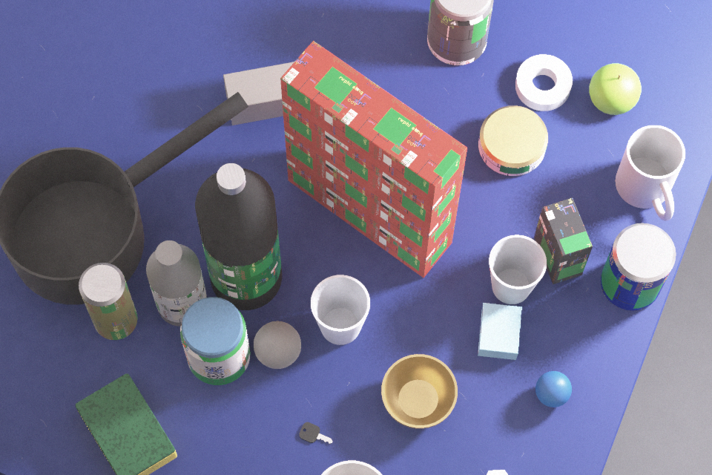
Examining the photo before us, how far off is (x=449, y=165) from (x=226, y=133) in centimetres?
42.5

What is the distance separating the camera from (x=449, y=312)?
6.889 ft

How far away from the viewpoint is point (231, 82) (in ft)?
7.07

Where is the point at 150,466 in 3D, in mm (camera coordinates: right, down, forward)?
(-238, 265, 1997)

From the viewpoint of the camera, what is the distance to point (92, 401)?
2.02 metres

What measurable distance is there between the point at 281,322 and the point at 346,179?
18.8 cm

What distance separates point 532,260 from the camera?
2.08 meters

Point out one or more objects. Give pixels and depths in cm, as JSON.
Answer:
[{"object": "bowl", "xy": [419, 391], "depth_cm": 205.9}, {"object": "sponge", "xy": [126, 428], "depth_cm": 201.0}]

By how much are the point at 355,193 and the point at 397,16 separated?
1.059ft

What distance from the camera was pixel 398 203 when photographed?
196.3 centimetres

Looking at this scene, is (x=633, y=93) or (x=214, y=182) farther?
(x=633, y=93)

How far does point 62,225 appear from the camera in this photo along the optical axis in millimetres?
2133

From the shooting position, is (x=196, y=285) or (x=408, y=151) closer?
(x=408, y=151)

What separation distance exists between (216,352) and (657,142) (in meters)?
0.61

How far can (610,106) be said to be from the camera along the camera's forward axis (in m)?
2.16

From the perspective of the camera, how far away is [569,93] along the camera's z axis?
86.39 inches

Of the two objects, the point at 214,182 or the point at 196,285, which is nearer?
the point at 214,182

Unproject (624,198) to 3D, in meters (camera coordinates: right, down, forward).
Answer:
(0.335, -0.048, 2.149)
